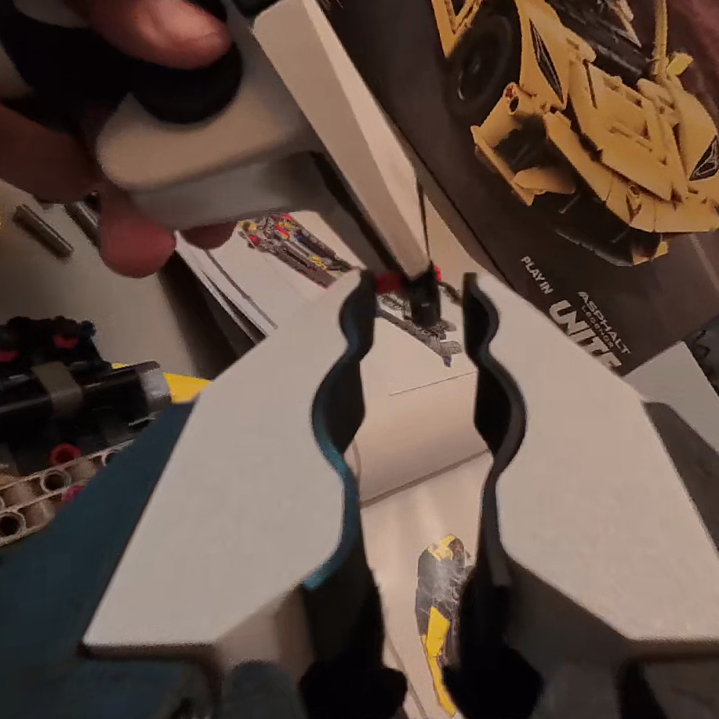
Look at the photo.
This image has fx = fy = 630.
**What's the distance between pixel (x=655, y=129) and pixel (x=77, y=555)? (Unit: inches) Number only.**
14.4

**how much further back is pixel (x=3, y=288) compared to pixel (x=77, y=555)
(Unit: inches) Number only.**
5.9

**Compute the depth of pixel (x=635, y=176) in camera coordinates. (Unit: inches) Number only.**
13.9

